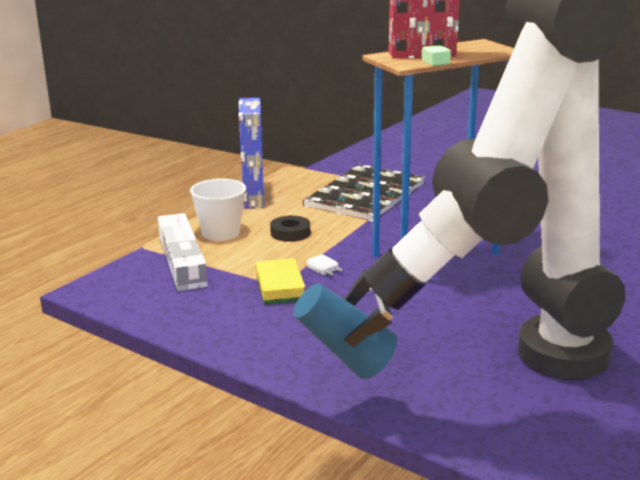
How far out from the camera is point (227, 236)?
147.6 cm

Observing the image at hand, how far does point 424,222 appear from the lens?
95.3cm

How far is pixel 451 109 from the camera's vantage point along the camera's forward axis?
2142mm

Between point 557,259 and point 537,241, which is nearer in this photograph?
point 557,259

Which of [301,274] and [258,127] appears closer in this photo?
[301,274]

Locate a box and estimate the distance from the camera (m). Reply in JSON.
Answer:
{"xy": [182, 252], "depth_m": 1.346}

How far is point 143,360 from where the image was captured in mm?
2846

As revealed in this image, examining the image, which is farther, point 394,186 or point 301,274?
point 394,186

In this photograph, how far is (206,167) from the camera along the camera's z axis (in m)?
4.454

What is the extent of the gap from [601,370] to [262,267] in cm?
50.3

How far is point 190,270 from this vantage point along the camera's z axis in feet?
4.300

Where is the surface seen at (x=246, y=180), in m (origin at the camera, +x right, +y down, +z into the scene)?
(-0.129, -0.105, 1.575)

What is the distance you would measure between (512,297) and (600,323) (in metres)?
0.221

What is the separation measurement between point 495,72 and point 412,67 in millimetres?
2645

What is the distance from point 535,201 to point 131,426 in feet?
6.119

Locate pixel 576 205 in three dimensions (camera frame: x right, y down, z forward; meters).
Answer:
(0.291, -0.039, 1.015)

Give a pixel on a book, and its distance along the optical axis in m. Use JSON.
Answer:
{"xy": [358, 193], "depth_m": 1.626}

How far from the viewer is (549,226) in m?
1.044

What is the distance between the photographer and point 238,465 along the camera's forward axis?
237.3 cm
